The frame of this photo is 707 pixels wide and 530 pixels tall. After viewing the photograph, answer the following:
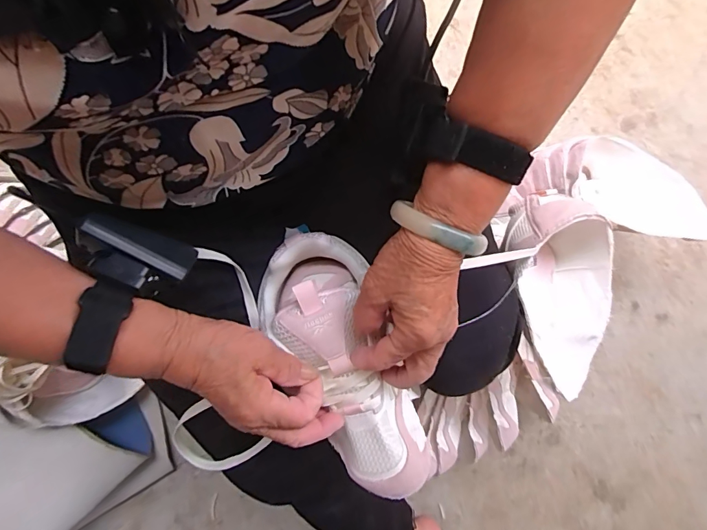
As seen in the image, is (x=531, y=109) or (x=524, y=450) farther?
(x=524, y=450)

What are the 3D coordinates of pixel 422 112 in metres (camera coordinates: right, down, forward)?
(0.045, -0.098, 0.271)

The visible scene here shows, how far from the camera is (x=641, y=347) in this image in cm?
71.3

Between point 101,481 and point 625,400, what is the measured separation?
2.767ft

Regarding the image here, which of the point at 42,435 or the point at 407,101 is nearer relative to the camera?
the point at 407,101

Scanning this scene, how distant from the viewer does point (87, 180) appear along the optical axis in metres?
0.277

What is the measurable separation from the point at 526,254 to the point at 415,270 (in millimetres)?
193

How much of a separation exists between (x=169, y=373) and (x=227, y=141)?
6.05 inches

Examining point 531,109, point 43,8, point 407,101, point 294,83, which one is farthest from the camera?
point 407,101

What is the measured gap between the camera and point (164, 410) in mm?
693

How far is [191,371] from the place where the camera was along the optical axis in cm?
27.0

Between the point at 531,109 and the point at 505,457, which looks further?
the point at 505,457

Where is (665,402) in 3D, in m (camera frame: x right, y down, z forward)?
(0.519, 0.229, 0.696)

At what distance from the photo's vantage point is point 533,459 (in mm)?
678

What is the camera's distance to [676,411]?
2.276 feet

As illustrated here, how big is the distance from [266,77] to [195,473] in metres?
0.664

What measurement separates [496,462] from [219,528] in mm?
452

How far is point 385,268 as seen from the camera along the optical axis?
27.2 cm

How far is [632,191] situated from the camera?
2.006 ft

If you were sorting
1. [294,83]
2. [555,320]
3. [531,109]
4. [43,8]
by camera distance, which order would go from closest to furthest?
[43,8], [531,109], [294,83], [555,320]

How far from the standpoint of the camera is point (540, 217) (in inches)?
16.06

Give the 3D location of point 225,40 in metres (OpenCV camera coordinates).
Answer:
(-0.061, -0.107, 0.200)

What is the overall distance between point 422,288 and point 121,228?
7.71 inches
